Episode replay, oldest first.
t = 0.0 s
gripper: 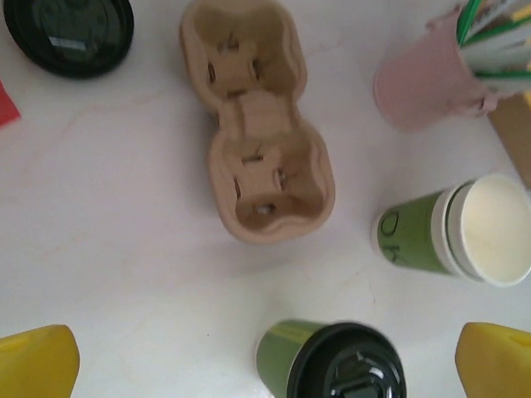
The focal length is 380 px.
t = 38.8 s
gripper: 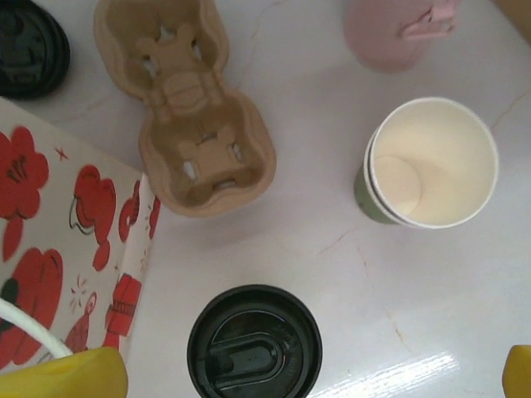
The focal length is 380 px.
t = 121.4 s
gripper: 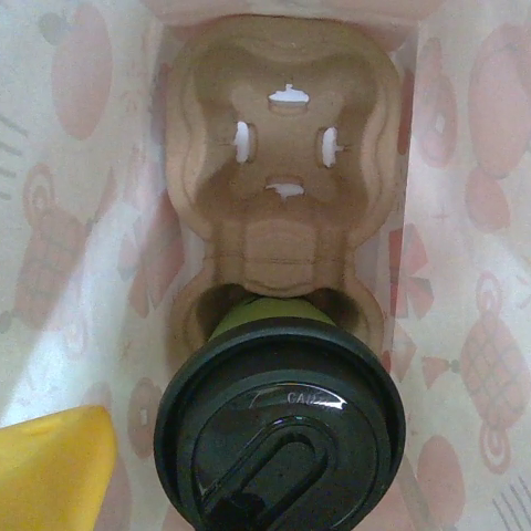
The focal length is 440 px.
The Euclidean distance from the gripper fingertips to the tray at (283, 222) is 13.1 centimeters.
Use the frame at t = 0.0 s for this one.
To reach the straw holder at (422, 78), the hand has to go right.
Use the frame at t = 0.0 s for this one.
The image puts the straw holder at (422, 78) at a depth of 36.8 centimeters.
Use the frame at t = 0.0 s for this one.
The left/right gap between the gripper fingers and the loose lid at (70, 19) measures 15.6 centimeters to the left.
